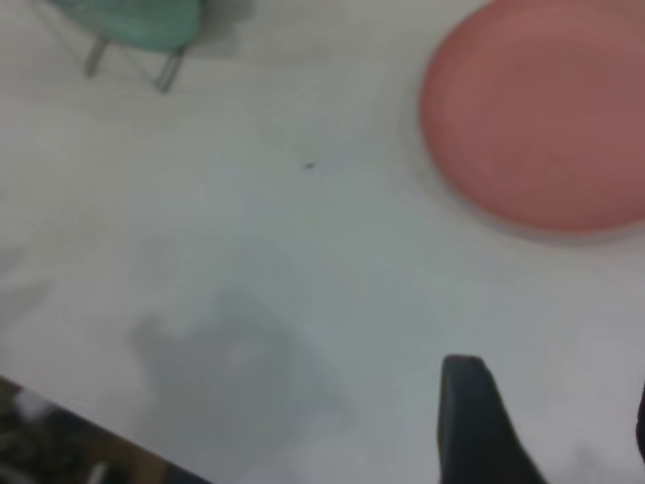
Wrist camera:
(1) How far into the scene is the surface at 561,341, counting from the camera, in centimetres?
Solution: 38.9 cm from the camera.
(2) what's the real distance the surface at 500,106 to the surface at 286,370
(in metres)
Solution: Estimated: 0.248 m.
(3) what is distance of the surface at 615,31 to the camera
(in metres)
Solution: The camera is 0.455 m from the surface at 615,31.
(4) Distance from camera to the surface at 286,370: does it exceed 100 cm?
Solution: no
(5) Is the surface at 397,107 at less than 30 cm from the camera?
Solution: no
